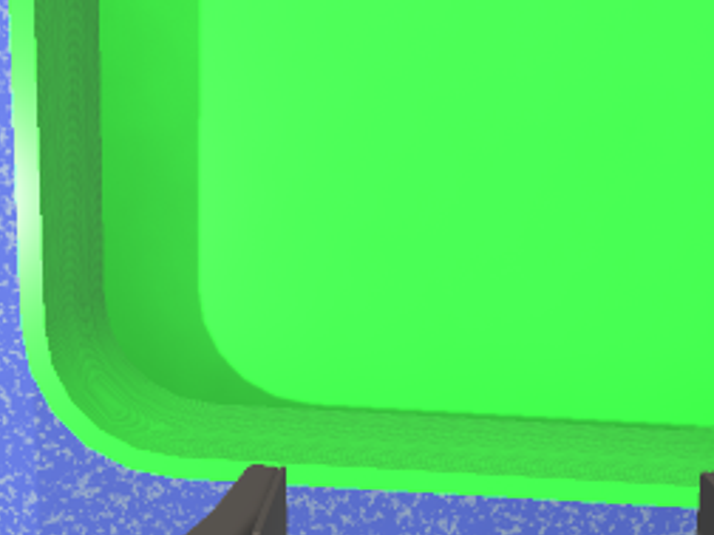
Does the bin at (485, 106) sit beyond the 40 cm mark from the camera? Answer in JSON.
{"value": false}

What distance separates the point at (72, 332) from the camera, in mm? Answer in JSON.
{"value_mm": 309}

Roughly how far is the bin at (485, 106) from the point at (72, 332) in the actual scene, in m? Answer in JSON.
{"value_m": 0.180}

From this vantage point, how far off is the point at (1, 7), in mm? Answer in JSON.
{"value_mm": 330}

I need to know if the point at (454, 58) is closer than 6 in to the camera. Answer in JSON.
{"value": false}

